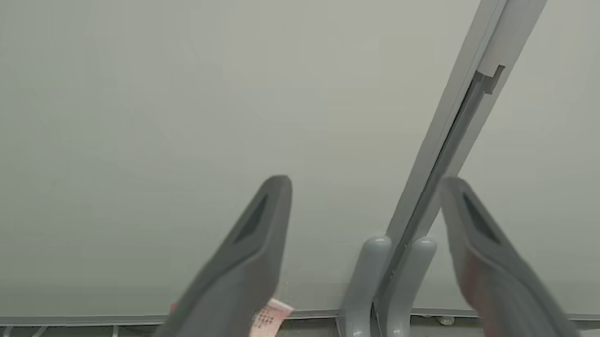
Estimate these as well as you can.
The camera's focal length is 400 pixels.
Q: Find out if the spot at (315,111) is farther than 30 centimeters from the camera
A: Yes
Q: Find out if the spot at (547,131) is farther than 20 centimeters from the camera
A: Yes
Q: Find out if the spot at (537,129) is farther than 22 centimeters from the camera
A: Yes
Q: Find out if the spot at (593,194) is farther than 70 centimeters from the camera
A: No
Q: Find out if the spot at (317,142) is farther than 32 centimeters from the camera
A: Yes
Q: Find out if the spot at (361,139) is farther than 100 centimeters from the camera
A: No
